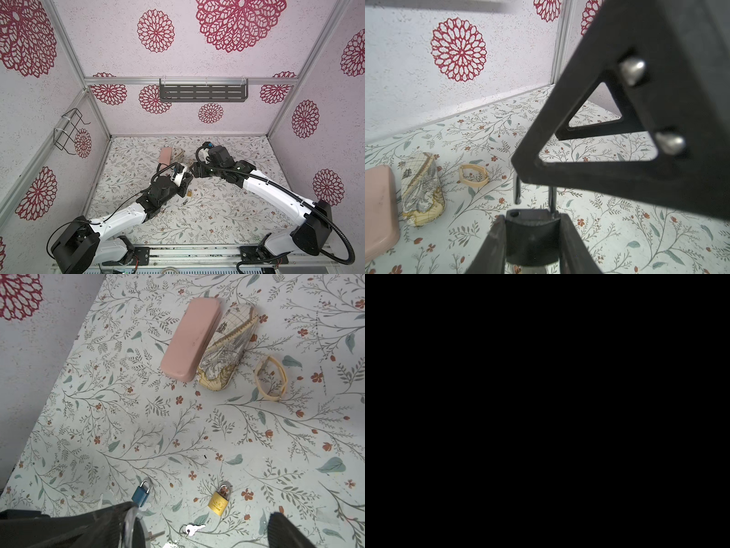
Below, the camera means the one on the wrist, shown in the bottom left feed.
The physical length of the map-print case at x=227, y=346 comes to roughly 15.9 cm.
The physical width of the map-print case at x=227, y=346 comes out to 6.0 cm.
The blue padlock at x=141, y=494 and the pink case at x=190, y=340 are 28.0 cm apart.
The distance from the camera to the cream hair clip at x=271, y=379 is 32.2 cm.
